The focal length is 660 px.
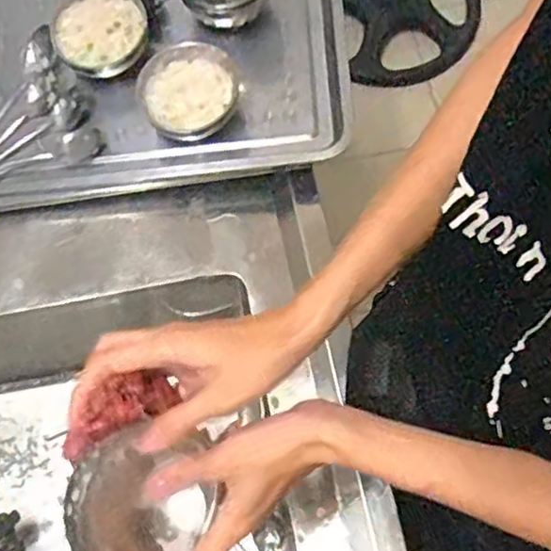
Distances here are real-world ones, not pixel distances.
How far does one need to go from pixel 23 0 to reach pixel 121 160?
270 millimetres

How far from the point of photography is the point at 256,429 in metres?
0.421

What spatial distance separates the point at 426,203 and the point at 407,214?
0.014 meters

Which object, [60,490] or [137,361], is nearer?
[137,361]

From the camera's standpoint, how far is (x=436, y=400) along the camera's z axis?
56.9 cm

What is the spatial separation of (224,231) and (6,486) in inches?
19.90

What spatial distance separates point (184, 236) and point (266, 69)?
214 mm

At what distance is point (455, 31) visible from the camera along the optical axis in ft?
6.380

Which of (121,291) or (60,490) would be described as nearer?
(121,291)

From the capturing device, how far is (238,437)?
420 millimetres

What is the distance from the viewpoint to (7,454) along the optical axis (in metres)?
0.930

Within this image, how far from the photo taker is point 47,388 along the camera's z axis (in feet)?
3.167

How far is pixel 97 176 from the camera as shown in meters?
0.746

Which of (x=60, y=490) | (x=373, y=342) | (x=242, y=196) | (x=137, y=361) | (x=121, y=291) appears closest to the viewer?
(x=137, y=361)

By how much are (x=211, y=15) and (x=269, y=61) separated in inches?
3.25

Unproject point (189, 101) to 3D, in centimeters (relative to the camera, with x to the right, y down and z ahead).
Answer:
(-9.5, -18.8, 73.9)

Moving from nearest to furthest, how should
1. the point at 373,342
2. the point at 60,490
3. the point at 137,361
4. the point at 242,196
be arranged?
the point at 137,361 < the point at 373,342 < the point at 242,196 < the point at 60,490

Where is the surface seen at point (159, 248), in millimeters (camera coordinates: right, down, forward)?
(-134, -29, 757)

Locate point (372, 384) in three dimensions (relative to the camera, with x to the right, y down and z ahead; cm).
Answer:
(8.6, 9.9, 58.7)

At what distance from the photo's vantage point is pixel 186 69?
2.481 feet

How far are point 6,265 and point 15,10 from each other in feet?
1.075

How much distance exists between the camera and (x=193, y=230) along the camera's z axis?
2.530 ft

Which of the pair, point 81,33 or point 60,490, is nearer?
point 81,33
